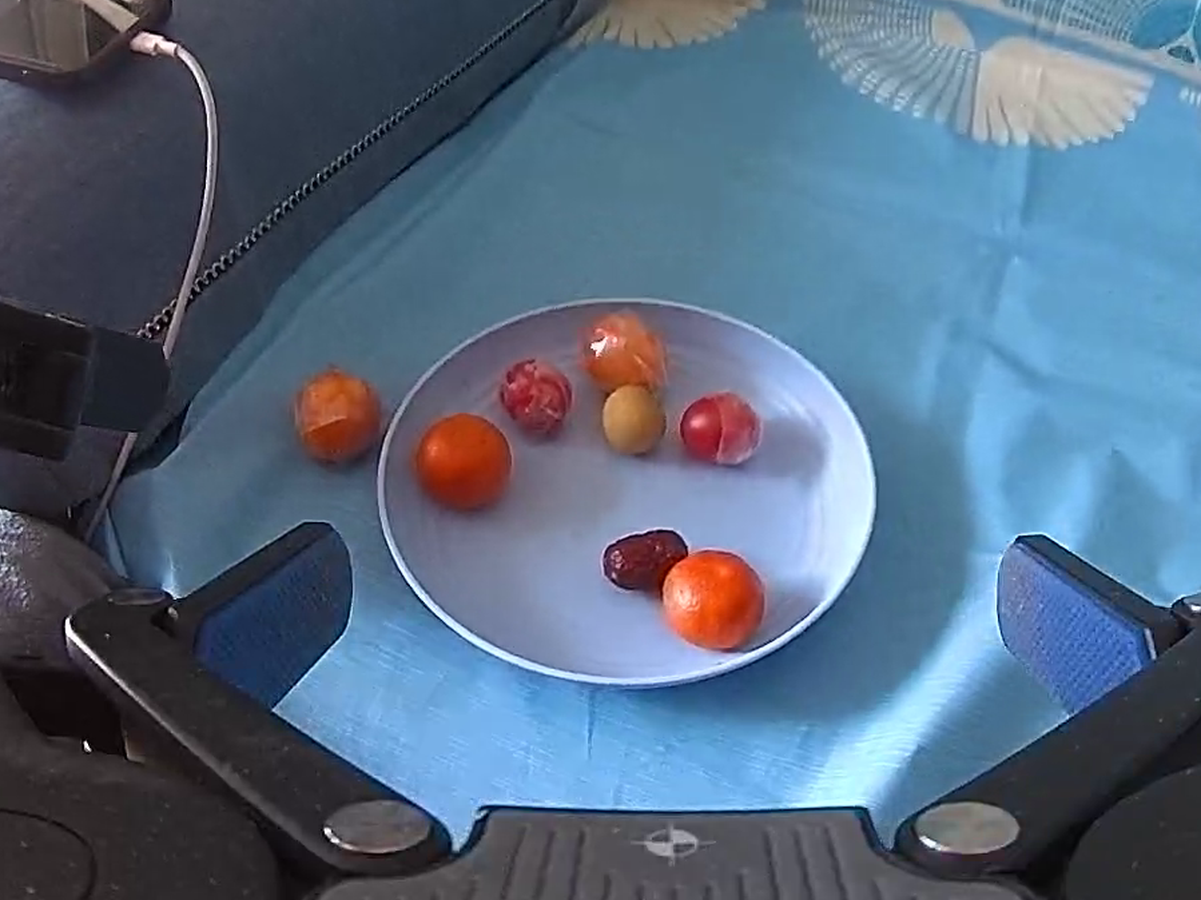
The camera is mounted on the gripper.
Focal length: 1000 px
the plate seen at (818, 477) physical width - 19.6 centimeters
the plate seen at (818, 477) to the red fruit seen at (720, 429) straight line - 4.6 centimeters
